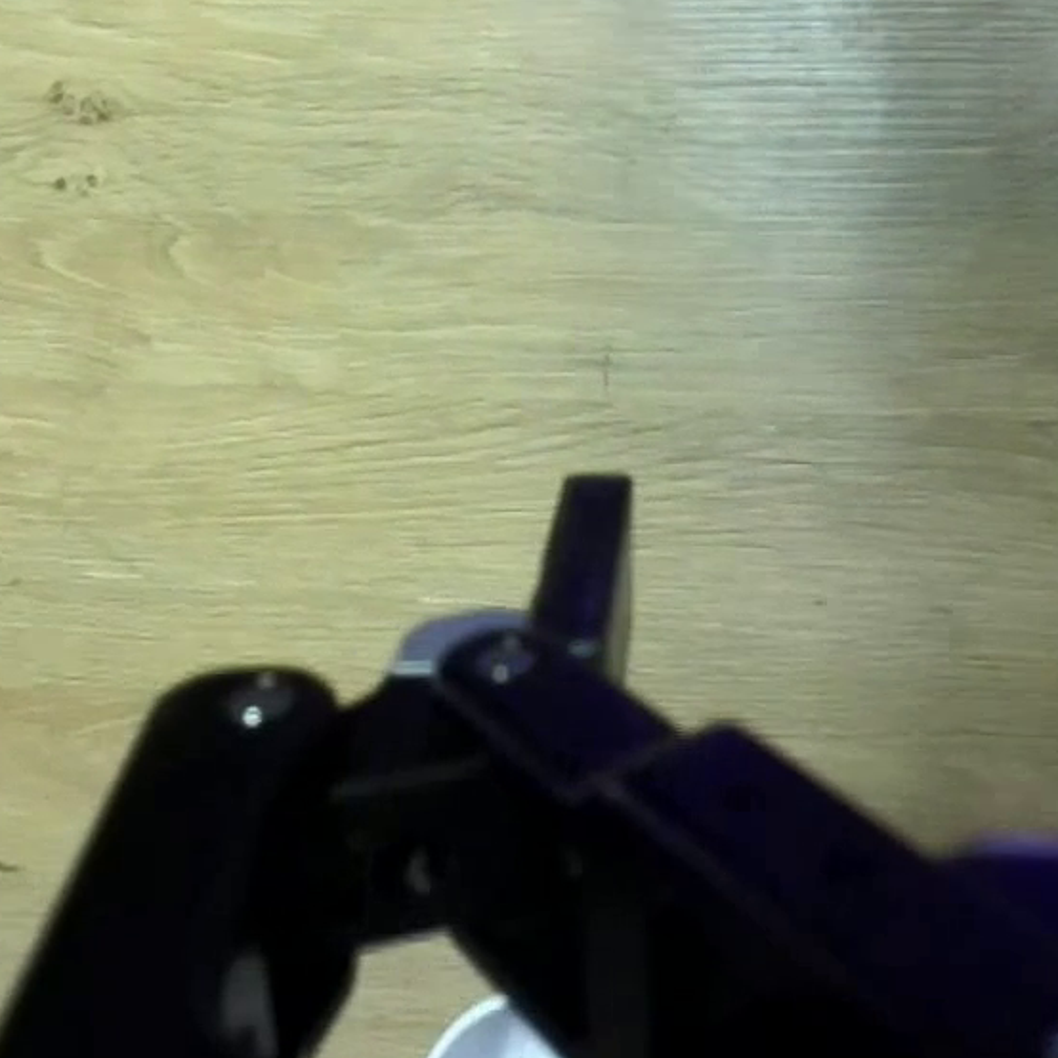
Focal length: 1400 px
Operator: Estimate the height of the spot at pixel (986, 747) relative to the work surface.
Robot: 0 millimetres
